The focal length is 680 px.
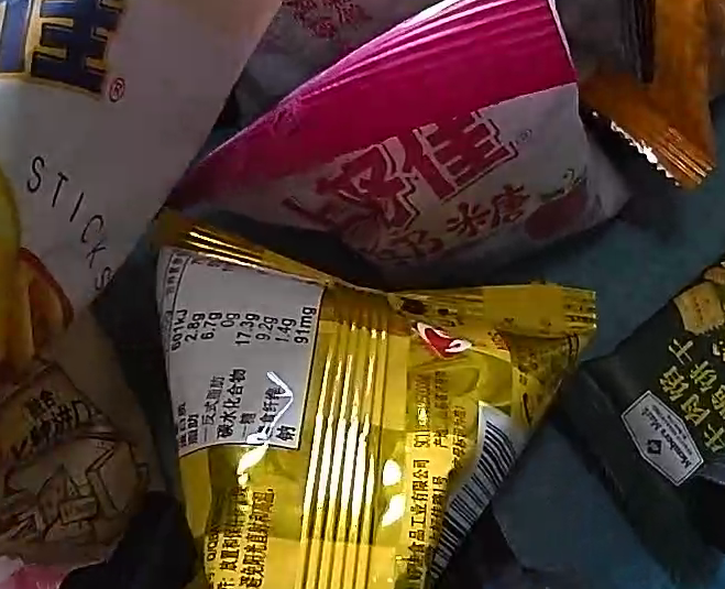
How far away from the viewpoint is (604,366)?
0.456 feet

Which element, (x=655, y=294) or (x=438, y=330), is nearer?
(x=438, y=330)

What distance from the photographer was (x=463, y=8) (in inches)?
4.00

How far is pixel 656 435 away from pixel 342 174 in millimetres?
83

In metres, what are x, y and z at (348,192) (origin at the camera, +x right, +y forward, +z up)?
(-0.002, 0.119, 0.018)

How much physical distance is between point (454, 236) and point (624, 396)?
50 millimetres

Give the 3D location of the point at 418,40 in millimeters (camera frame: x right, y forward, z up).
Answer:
(9, 104, 41)

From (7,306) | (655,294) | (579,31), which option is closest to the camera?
(7,306)

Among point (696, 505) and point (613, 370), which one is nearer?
point (696, 505)

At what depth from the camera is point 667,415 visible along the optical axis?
13.4 centimetres

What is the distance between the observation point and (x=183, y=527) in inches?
3.78

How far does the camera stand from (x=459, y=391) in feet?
0.316

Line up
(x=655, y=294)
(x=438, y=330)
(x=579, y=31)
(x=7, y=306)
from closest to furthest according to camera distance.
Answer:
(x=7, y=306)
(x=438, y=330)
(x=579, y=31)
(x=655, y=294)

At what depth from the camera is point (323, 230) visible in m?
0.130

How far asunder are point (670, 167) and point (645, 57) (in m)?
0.025

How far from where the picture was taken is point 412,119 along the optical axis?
0.109 meters

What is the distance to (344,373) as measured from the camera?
9.5 cm

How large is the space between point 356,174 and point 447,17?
3.1cm

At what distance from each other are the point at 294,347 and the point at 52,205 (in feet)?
0.128

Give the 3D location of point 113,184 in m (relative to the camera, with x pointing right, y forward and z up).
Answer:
(-0.034, 0.090, 0.016)

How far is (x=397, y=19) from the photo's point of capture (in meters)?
0.121

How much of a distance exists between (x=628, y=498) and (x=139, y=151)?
0.114 metres
